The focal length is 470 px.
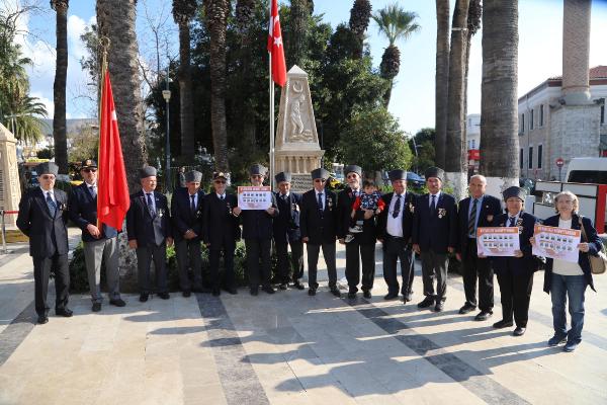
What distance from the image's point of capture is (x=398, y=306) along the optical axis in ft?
21.4

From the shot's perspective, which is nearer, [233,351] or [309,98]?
[233,351]

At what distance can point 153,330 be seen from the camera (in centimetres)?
551

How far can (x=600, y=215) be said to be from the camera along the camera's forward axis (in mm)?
11094

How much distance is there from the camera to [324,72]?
23719 mm

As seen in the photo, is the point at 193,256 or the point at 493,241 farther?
the point at 193,256

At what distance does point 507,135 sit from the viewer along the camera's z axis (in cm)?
829

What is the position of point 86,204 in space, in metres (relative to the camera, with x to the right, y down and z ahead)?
(-2.93, 0.02, 6.33)

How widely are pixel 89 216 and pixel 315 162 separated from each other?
855 centimetres

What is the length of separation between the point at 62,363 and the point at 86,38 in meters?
29.1

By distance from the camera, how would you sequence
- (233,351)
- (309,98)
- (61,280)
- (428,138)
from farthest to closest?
(428,138) > (309,98) > (61,280) > (233,351)

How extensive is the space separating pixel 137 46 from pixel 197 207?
2.90 m

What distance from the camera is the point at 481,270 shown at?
5.95m

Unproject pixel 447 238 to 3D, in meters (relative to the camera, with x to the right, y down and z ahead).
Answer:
(1.91, 0.48, 6.22)

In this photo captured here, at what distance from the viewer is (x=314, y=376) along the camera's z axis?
4.33 metres

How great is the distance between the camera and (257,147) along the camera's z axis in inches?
960

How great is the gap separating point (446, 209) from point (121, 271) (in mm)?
4924

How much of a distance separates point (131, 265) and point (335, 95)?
18.2 meters

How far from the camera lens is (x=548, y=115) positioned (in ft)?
138

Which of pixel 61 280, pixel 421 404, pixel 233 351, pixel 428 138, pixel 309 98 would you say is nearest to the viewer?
pixel 421 404

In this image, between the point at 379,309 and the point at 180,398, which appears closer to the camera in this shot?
the point at 180,398

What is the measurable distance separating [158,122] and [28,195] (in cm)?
2232

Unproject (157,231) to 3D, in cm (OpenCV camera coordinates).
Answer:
(-207, 41, 663)
